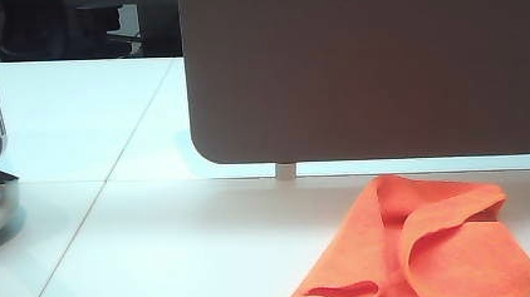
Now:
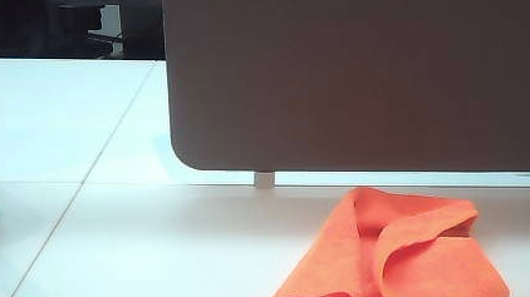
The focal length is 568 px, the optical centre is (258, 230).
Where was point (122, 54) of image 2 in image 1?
[141, 53]
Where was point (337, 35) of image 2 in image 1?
[354, 22]
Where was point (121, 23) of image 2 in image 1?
[139, 22]
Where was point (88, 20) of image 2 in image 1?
[107, 21]
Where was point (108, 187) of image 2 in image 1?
[131, 184]
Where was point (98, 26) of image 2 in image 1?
[117, 27]
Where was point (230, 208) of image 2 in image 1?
[252, 201]
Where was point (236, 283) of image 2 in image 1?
[261, 276]
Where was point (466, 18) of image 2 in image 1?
out of view
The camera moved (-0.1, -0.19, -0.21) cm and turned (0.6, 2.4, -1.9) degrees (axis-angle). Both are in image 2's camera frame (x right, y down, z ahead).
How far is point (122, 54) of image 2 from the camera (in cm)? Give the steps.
Match in image 1: (141, 53)
Lens distortion: small
Corrected for the turn = (141, 53) rotated by (-0.6, -2.4, 1.9) degrees = (122, 54)
Disparity in x = 122 − 122 = 0 px, too small to triangulate
Depth ≈ 350.1 cm
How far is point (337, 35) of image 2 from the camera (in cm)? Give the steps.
Match in image 1: (354, 22)
Lens distortion: small
Corrected for the turn = (354, 22) rotated by (-0.6, -2.4, 1.9) degrees = (336, 33)
Disparity in y = 33 − 35 = -2 px, too small to triangulate
Depth ≈ 55.2 cm
